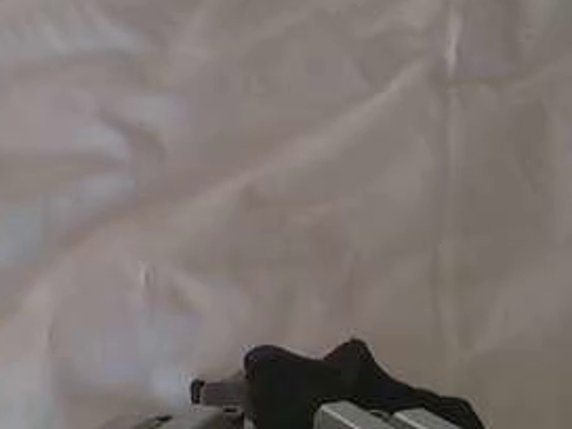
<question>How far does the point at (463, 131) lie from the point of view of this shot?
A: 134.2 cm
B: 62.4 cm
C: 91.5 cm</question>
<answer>B</answer>
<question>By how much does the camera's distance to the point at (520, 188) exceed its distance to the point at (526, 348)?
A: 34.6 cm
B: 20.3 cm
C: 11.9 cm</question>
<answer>C</answer>
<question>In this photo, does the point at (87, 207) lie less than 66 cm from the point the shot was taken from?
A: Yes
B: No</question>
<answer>A</answer>
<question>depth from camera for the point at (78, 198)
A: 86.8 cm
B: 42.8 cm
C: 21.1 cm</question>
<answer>B</answer>
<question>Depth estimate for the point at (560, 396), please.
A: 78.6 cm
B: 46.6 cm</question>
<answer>B</answer>
